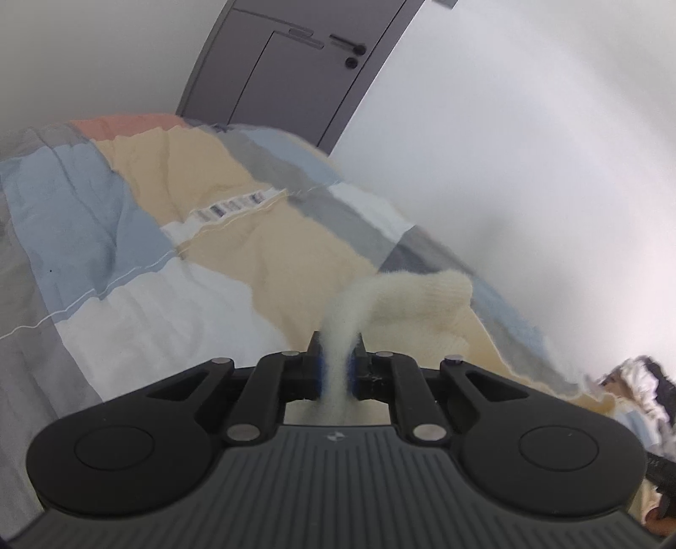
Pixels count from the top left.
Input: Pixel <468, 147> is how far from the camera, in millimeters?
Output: 1023 millimeters
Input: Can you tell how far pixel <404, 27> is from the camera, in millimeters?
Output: 940 millimeters
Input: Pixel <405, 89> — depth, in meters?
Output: 1.034 meters
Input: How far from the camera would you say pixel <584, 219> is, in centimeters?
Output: 92.0 centimeters
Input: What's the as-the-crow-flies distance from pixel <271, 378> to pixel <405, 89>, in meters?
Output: 1.199 meters
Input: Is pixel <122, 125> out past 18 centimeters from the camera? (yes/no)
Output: yes
